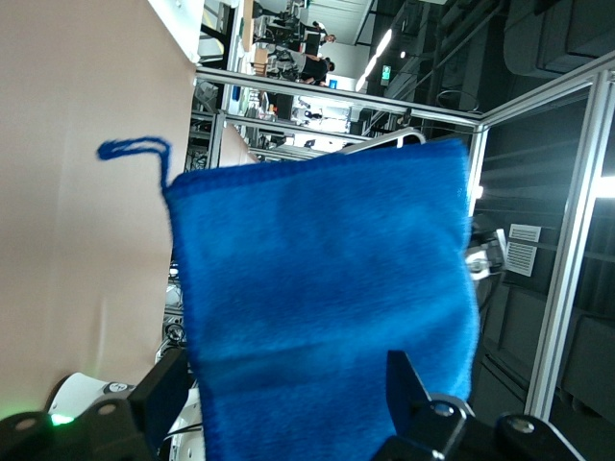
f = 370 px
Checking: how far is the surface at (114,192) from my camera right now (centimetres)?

94.1 cm

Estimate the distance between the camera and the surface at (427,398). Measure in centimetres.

11.7 cm

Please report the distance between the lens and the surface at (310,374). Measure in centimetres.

15.7 cm

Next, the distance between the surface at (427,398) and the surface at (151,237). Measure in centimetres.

127.2 cm

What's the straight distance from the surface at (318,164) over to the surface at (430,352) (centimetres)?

9.8 cm

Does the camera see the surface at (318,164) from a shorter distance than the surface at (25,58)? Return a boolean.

true

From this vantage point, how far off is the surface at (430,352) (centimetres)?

16.7 cm

